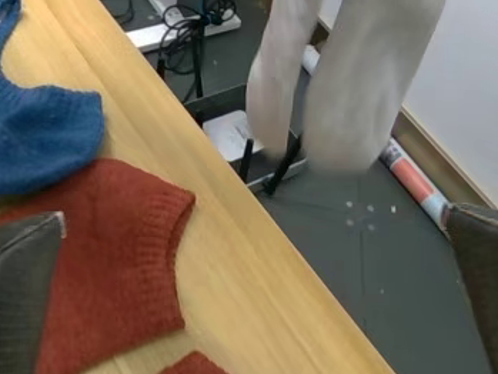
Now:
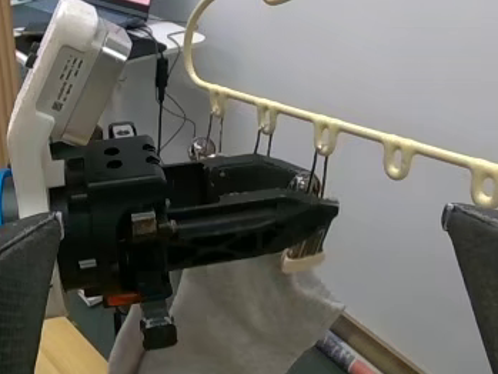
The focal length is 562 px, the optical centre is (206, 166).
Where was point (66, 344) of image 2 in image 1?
[101, 38]
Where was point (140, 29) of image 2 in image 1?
out of view
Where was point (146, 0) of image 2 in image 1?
out of view
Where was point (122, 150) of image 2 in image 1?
moved
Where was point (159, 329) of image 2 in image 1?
moved
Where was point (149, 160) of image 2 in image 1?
moved
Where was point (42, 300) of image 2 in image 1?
on the gripper
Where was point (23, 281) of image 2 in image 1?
on the gripper
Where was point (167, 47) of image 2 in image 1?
out of view
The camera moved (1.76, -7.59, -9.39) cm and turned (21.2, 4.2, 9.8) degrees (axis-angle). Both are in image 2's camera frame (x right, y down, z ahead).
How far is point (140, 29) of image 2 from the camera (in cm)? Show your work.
Match in image 1: out of view, so can't triangulate
Depth by eye ≈ 122.0 cm
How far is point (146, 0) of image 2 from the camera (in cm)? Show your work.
Match in image 1: out of view, so can't triangulate
Depth by eye ≈ 126.8 cm
